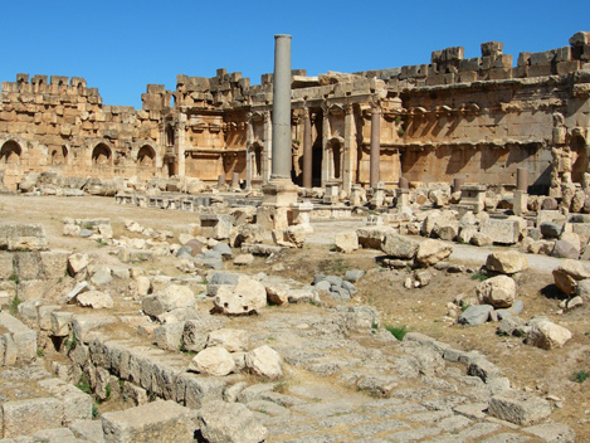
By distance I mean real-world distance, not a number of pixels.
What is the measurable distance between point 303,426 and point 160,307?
10.8 ft

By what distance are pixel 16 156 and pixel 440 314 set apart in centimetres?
2577

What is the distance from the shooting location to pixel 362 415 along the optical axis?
562cm

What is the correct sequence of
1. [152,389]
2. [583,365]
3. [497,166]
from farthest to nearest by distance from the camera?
1. [497,166]
2. [583,365]
3. [152,389]

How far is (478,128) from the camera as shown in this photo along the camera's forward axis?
90.6 feet

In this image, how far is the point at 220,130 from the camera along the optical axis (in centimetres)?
3711

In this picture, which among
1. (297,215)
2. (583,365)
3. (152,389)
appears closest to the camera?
(152,389)

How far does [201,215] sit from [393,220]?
5.62 meters

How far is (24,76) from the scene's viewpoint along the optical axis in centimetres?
3411

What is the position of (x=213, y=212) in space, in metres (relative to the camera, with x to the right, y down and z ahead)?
(-2.32, -0.27, 20.39)

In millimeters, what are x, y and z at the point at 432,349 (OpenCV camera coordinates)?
(1587, 1479, 8466)

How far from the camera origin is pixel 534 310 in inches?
400

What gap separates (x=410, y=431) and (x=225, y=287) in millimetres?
3944

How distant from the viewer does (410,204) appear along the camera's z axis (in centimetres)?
2377

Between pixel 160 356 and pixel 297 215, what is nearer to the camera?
pixel 160 356

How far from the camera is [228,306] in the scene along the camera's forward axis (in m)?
8.54

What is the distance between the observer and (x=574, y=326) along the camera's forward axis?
9147 mm

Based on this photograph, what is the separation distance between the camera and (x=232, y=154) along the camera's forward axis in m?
36.7

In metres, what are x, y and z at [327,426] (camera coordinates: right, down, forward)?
(0.24, 1.50, 5.36)

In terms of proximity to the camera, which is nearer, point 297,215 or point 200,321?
point 200,321

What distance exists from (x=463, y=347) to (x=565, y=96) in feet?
59.7

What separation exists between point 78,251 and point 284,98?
8363mm

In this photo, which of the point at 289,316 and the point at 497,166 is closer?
the point at 289,316
